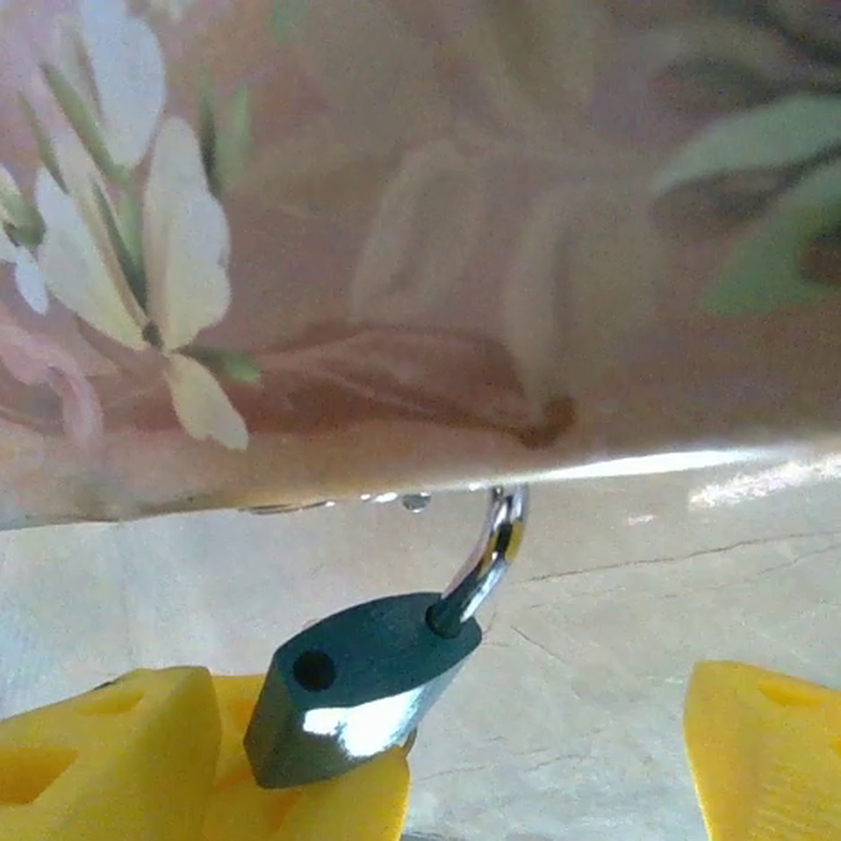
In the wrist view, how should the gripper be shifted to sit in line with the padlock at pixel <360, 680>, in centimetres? 1.0 centimeters to the left, then 1.4 centimeters up
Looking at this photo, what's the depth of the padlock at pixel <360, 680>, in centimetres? 7.8 centimeters
